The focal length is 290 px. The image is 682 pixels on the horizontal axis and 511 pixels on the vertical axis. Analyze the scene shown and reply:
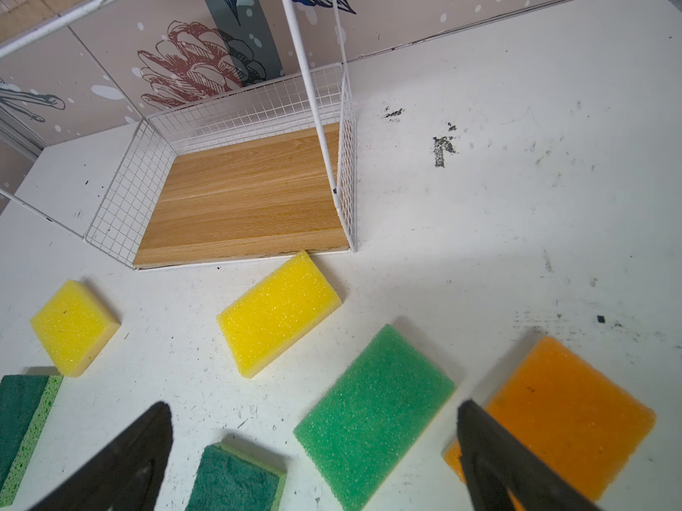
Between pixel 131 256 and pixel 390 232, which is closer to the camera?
pixel 390 232

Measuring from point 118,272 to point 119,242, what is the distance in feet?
0.174

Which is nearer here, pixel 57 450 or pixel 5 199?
pixel 57 450

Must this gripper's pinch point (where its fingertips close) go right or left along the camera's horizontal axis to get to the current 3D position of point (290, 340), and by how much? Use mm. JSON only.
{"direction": "left", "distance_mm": 39}

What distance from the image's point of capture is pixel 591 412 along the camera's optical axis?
0.207 metres

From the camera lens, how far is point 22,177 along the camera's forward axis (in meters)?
0.607

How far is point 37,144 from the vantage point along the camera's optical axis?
2.019 ft

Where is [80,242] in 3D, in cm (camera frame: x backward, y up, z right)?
(-42.4, 2.0, -41.9)

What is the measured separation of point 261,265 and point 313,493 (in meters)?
0.209

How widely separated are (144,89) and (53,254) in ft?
1.118

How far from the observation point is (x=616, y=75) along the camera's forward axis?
0.353 meters

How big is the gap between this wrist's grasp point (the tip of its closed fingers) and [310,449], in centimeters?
16.0

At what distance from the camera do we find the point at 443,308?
0.895 ft

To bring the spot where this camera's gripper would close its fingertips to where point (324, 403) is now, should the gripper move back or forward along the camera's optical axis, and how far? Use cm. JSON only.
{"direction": "forward", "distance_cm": 14.2}

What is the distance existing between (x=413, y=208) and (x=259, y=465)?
0.894 ft

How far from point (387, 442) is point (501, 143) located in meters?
0.314

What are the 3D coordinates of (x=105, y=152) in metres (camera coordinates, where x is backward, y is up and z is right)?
(-0.528, 0.192, -0.470)

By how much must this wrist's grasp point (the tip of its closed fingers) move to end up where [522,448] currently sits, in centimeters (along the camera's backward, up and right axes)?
(1.7, 0.4, 5.5)

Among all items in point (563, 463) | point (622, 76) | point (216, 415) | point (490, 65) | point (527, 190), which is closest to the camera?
point (563, 463)

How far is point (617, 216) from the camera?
28.1 cm

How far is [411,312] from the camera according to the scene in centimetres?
27.7

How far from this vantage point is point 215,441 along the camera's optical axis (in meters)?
0.257

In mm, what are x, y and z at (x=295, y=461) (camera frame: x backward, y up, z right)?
(-239, -161, -39)

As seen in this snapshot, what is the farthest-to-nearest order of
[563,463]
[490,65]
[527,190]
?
[490,65], [527,190], [563,463]

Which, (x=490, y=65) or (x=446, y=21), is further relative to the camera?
(x=446, y=21)

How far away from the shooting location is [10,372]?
1.110 ft

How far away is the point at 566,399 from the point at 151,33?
0.709 meters
